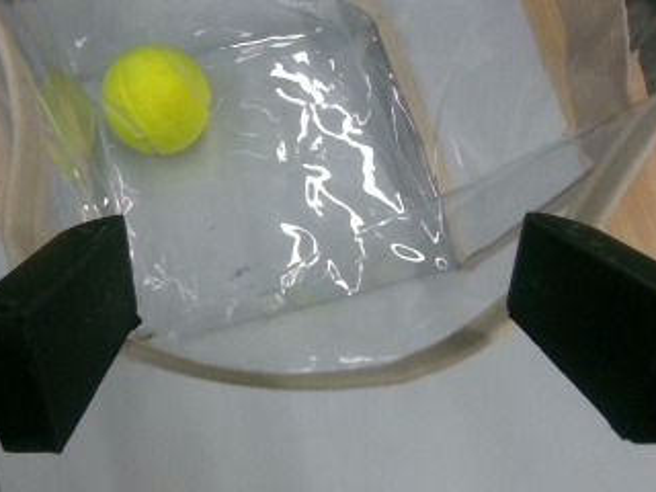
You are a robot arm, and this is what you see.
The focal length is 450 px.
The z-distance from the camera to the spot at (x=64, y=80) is 305 mm.
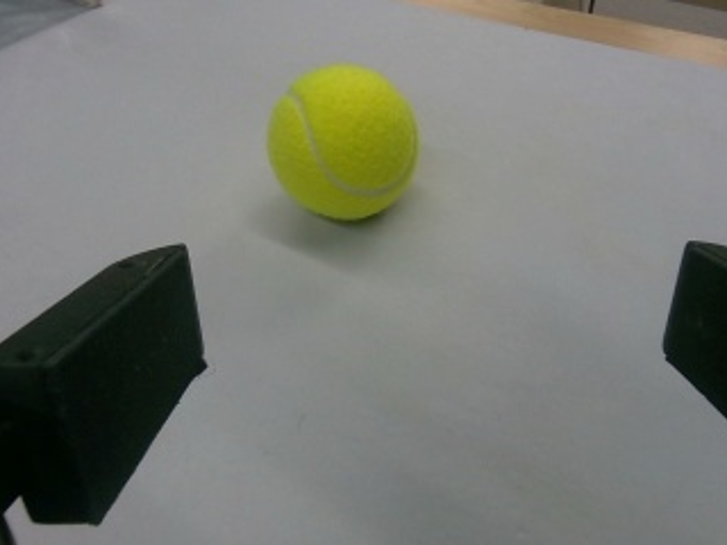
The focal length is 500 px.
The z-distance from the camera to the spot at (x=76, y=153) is 287 mm.
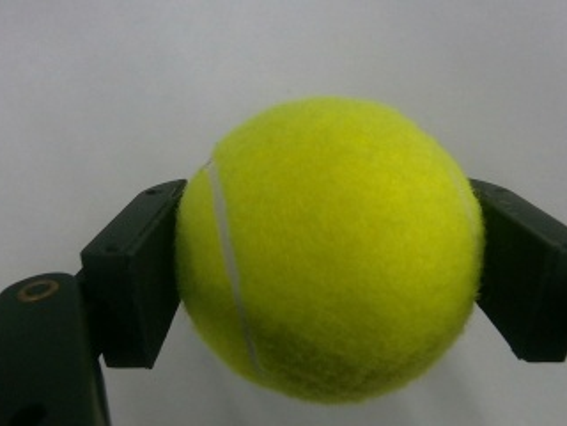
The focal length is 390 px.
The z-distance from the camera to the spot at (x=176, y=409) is 149 mm.
